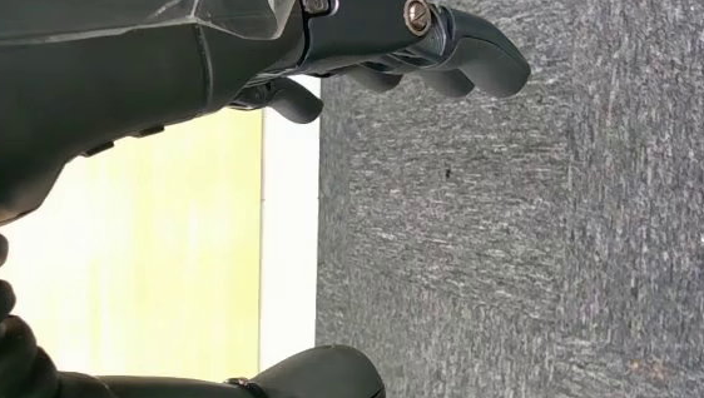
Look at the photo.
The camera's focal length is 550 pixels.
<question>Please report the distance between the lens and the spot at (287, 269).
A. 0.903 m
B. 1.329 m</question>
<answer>B</answer>
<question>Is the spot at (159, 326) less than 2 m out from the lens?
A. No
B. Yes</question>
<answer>B</answer>
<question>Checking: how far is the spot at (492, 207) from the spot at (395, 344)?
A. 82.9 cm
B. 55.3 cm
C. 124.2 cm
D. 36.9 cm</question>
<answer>D</answer>
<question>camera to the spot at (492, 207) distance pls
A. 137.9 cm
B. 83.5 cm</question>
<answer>B</answer>
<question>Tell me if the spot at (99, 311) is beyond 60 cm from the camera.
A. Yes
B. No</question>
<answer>A</answer>
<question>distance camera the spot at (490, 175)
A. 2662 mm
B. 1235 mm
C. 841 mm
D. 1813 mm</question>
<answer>C</answer>
